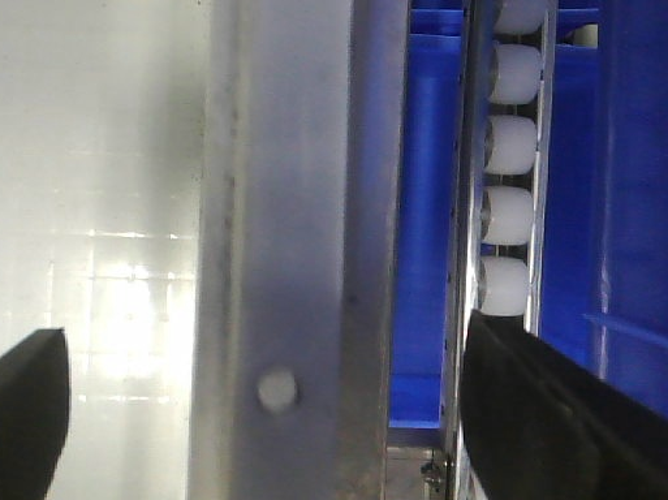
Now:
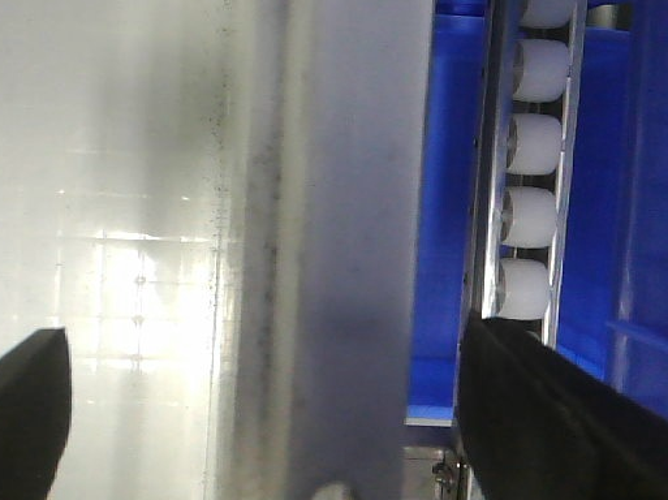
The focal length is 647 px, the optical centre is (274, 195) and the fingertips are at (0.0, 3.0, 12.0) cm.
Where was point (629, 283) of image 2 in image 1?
[606, 277]
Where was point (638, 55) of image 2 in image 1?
[607, 56]
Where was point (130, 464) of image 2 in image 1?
[123, 461]
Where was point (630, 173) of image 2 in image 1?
[604, 171]
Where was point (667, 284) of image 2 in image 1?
[645, 278]
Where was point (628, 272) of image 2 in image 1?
[605, 267]
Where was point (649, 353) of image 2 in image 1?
[624, 342]
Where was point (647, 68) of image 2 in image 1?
[615, 69]
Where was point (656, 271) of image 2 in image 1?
[634, 265]
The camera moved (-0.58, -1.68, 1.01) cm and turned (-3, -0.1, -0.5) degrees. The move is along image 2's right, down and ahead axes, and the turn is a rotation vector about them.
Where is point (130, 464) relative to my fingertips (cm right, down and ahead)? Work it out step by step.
Match in image 1: (123, 461)
Lens distortion: small
Without the rotation = (123, 461) rotated by (3, 0.1, 0.5) degrees = (125, 421)
Shift in y = 421 - 464 = -43 px
Pixels from centre = 421 - 195 = 226 px
Depth = (focal length * move down - pixels from centre * move ahead) / shift = (647 * (-1.68) - 226 * 1.01) / (-43) = (-1086.96 - 228.26) / (-43) = -1315.22 / (-43) = 30.6 cm
Right of the camera = (x - centre x) * depth / focal length = (130 - 274) * 30.6 / 647 = -6.8 cm
Down from the camera = (y - centre y) * depth / focal length = (464 - 195) * 30.6 / 647 = 12.7 cm
From the fingertips = (right, down, depth) - fingertips = (-6.8, 12.7, 30.6) - (0.0, 3.0, 12.0) = (-6.8, 9.7, 18.6) cm
If I closed now, would that point be between the fingertips? no
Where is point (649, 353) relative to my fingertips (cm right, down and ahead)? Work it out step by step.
Match in image 1: (624, 342)
Lens distortion: small
Without the rotation = (624, 342) rotated by (3, 0.1, 0.5) degrees = (621, 310)
Shift in y = 310 - 353 = -43 px
Pixels from centre = 310 - 195 = 115 px
Depth = (focal length * move down - pixels from centre * move ahead) / shift = (647 * (-1.68) - 115 * 1.01) / (-43) = (-1086.96 - 116.15) / (-43) = -1203.11 / (-43) = 28.0 cm
Right of the camera ≈ 15.9 cm
Down from the camera ≈ 6.8 cm
From the fingertips = (right, down, depth) - fingertips = (15.9, 6.8, 28.0) - (0.0, 3.0, 12.0) = (15.9, 3.8, 16.0) cm
If I closed now, would that point be between the fingertips? no
